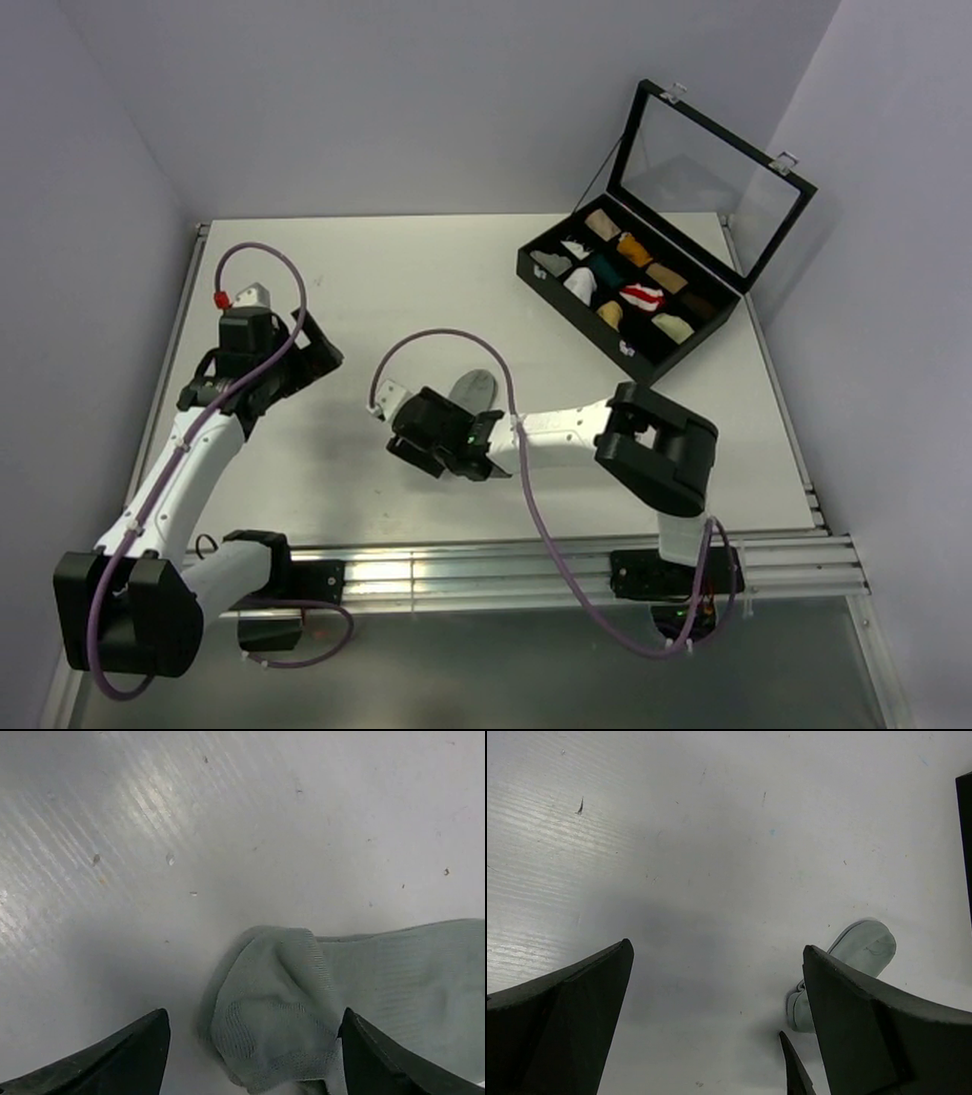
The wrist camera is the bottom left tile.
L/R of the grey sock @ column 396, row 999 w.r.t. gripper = right
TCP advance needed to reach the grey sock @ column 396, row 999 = 3 cm
